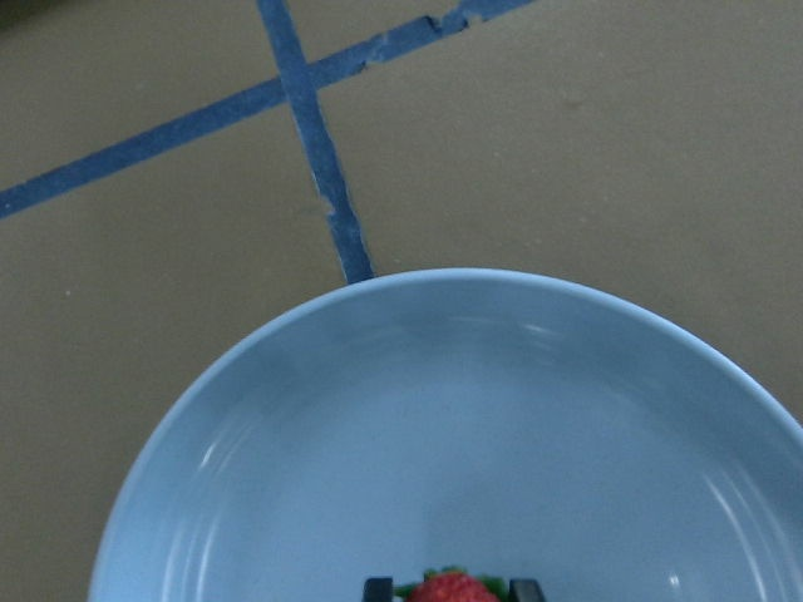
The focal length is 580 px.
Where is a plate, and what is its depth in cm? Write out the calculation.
Position in the image: (489, 420)
Opposite edges: (446, 270), (446, 563)
Size in pixels = 563 - 270 = 293 px
Physical size ≈ 8.3 cm
Depth = focal length · physical size / size in pixels = 580 · 8.3 / 293 = 16.4 cm
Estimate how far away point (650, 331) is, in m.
0.141
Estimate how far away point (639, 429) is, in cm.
15.6
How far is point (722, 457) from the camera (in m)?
0.146
